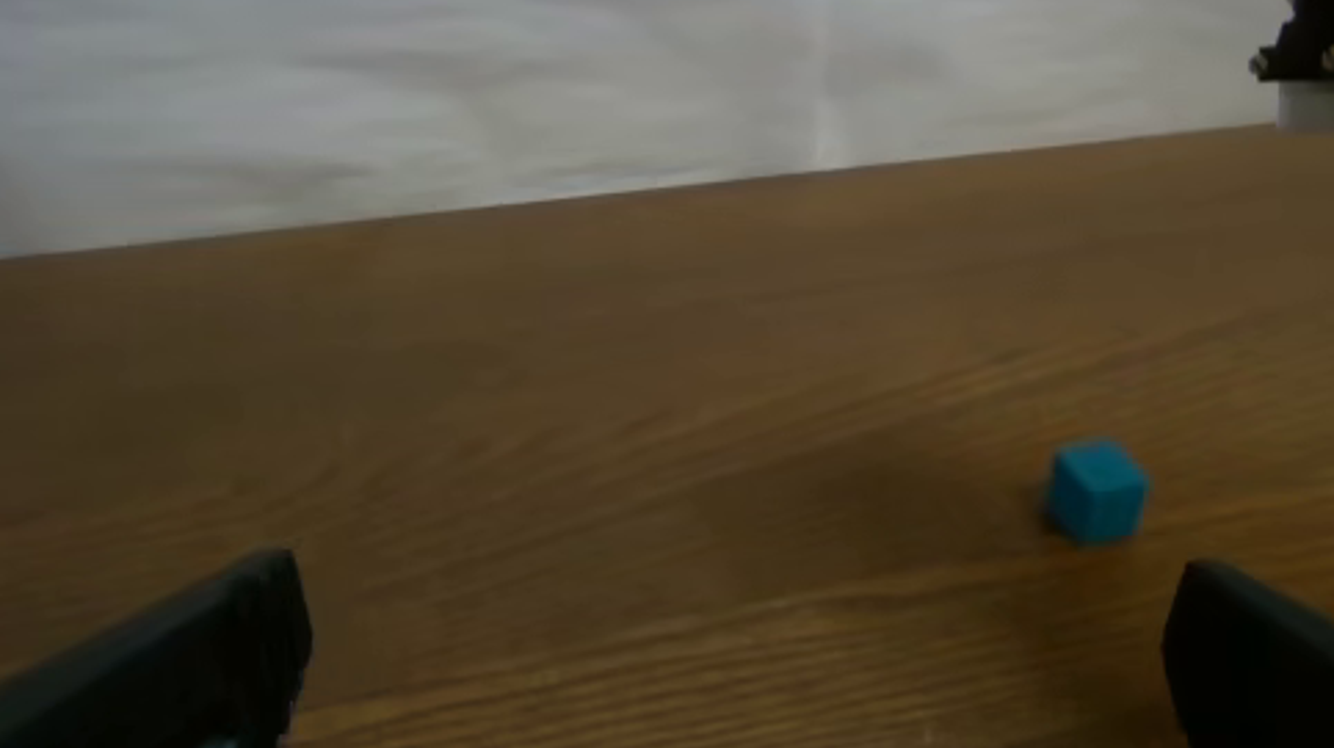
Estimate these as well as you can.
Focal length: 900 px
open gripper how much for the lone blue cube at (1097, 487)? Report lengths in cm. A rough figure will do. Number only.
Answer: 4
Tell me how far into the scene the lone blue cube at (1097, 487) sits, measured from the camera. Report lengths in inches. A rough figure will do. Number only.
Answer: 13
